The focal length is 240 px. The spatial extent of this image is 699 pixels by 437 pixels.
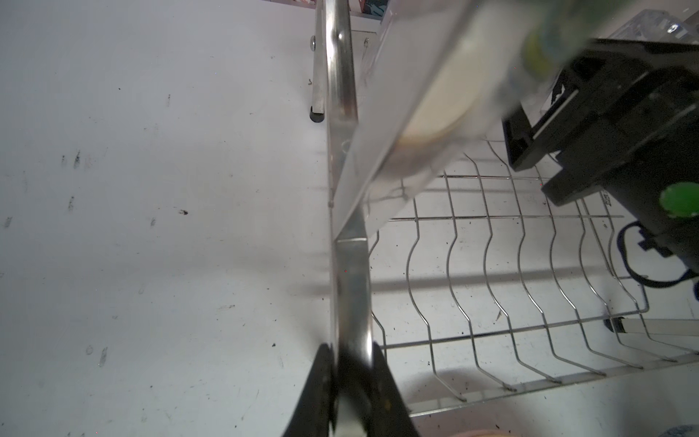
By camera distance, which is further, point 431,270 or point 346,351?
point 431,270

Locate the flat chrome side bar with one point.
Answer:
(345,113)

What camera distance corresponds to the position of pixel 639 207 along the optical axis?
0.127 m

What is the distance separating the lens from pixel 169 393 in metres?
0.179

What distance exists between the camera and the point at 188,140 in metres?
0.235

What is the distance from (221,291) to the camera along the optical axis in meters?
0.204

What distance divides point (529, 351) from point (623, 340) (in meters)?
0.121

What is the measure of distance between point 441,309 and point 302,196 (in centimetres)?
16.4

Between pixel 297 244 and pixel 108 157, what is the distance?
0.181 m

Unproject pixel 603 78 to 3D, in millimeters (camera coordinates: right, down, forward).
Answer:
(113, -55, 108)

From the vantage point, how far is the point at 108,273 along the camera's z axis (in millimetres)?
192

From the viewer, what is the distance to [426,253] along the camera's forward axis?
0.239 meters

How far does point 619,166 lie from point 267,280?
23.9 centimetres

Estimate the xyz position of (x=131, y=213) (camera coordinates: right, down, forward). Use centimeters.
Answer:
(-18.3, 0.1, 20.8)

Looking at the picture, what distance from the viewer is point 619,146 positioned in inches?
4.38

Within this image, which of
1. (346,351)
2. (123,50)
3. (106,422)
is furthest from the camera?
(123,50)

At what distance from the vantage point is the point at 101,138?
0.221 metres

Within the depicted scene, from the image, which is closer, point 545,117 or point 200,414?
point 545,117
